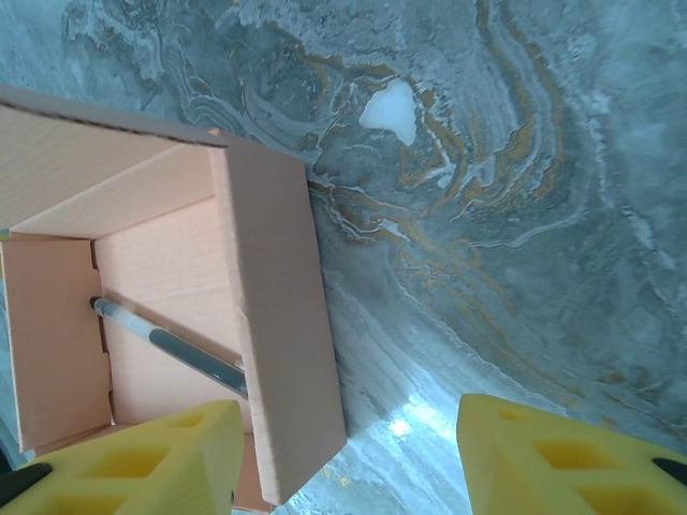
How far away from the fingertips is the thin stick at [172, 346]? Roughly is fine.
11 cm
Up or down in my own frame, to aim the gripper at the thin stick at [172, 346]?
down
